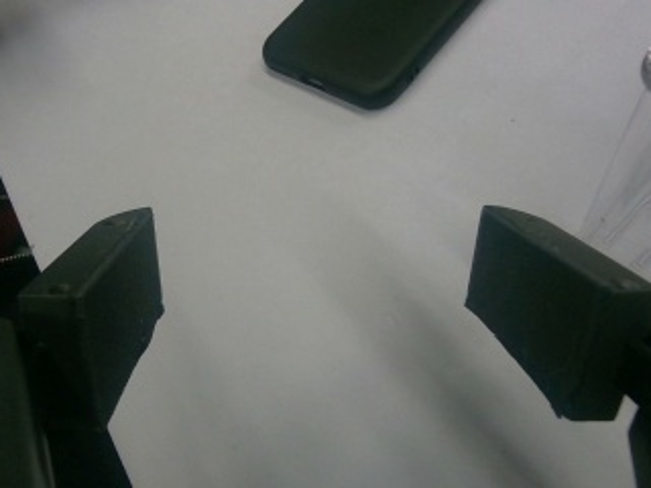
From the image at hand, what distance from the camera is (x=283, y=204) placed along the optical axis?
179 millimetres

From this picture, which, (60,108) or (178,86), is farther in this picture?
(60,108)

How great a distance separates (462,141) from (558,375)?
0.353ft

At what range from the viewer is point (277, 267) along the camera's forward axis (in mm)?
167

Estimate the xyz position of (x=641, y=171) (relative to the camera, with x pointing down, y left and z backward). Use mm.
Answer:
(-22, -98, -146)

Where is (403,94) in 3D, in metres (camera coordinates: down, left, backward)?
(-0.063, -0.032, -0.189)

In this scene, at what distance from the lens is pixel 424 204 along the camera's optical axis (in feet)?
0.533

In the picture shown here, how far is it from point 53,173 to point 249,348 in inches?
6.51

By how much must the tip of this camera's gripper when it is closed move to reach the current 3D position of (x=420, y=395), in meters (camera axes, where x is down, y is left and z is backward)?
(0.036, -0.030, -0.021)

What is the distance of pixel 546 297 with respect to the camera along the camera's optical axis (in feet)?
0.276

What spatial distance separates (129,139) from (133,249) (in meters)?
0.167

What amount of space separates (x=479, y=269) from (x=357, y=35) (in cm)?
13.8

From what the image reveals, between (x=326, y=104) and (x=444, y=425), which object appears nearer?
(x=444, y=425)

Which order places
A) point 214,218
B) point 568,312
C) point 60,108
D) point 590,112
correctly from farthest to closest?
point 60,108
point 214,218
point 590,112
point 568,312

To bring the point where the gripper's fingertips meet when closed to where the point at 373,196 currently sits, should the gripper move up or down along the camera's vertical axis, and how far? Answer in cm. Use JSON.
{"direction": "up", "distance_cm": 2.7}

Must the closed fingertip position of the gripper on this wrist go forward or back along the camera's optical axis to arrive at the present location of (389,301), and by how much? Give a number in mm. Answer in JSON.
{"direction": "forward", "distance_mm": 37}

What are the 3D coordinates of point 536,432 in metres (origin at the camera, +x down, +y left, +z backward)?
(0.050, -0.056, -0.122)

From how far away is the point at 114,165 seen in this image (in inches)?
8.67

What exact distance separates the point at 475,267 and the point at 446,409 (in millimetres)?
48

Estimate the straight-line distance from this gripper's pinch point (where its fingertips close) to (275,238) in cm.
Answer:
6.4

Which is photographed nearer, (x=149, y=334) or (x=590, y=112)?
(x=149, y=334)

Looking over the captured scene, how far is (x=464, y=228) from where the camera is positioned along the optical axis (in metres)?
0.154

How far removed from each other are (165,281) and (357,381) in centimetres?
8.9

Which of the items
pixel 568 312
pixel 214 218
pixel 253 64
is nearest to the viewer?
pixel 568 312

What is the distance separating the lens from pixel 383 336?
14.5cm

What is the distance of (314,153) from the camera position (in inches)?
7.36

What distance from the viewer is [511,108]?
0.171m
